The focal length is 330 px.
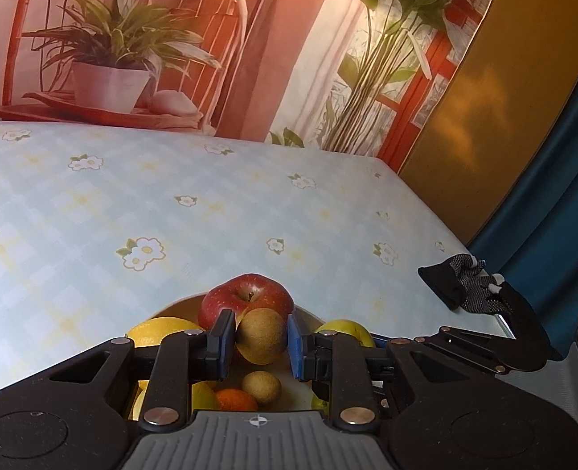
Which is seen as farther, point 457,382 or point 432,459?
point 457,382

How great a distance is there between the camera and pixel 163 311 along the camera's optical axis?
224 millimetres

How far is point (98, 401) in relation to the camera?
0.06 m

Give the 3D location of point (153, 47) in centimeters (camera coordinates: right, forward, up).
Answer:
(-21.3, 45.0, 30.8)

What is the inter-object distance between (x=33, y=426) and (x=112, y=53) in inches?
22.19

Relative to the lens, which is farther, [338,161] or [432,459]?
[338,161]

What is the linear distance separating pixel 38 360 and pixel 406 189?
663mm

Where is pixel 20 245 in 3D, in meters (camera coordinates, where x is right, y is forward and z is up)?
(-0.243, 0.231, -0.009)

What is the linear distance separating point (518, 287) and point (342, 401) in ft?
2.71

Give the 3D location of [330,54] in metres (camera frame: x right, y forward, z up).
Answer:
(0.088, 0.579, 0.348)

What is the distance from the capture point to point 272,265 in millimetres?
346

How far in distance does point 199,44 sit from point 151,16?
0.319 ft

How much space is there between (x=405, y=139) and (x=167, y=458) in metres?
0.85

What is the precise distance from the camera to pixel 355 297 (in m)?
0.36

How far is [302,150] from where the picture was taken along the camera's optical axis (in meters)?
0.60

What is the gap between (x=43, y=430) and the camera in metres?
0.04

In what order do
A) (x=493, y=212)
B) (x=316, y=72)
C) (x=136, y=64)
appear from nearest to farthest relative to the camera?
(x=136, y=64) → (x=316, y=72) → (x=493, y=212)

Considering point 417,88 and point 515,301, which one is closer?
point 515,301

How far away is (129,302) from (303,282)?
17.4 cm

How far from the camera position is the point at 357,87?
64.6 centimetres

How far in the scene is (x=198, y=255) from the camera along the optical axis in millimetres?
314

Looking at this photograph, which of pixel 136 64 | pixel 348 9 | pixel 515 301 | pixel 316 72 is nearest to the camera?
pixel 515 301

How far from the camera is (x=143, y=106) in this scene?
513mm
